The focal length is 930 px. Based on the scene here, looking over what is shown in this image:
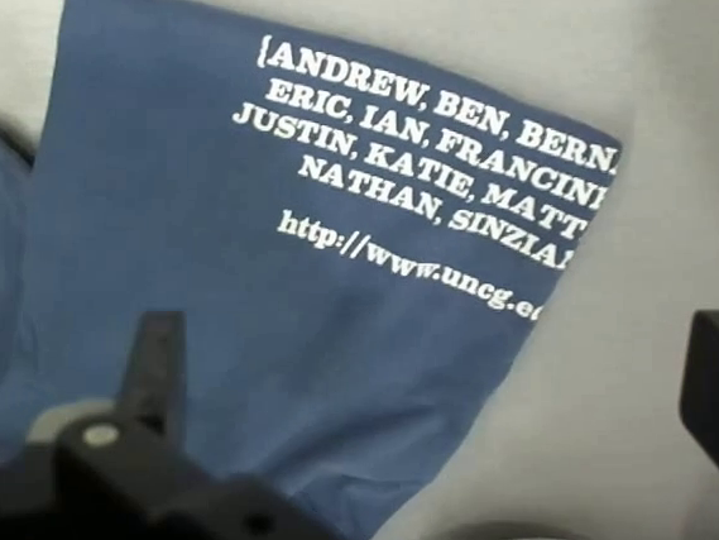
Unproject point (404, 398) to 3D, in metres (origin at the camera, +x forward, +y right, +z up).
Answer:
(0.453, 0.021, -0.061)

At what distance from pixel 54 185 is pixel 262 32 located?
119mm

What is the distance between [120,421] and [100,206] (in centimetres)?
31.7

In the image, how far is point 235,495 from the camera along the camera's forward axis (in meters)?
0.097

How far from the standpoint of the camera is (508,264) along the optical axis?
1.364ft

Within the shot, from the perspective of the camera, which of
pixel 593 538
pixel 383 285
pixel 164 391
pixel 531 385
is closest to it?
pixel 164 391

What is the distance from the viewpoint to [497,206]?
0.404 m

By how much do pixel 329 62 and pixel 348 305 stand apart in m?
0.117

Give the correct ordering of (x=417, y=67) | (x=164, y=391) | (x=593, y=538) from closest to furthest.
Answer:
(x=164, y=391), (x=417, y=67), (x=593, y=538)

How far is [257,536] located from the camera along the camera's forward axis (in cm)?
9.1

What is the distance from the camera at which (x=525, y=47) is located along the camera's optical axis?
0.388 meters

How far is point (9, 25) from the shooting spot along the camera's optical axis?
1.261ft

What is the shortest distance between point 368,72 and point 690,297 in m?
0.188

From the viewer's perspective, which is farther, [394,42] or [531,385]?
[531,385]

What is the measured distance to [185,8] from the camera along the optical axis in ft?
1.230

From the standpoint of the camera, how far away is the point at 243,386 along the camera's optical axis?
45.8cm

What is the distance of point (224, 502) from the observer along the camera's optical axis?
0.095 metres

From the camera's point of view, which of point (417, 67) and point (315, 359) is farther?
point (315, 359)

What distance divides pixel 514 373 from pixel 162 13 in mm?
242

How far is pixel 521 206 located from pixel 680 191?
73mm

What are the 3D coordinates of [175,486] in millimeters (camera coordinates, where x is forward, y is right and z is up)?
(102, -20, -24)

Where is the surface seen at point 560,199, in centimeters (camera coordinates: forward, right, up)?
(40.7, 8.4, 3.1)

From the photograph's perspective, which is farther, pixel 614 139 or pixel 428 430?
pixel 428 430
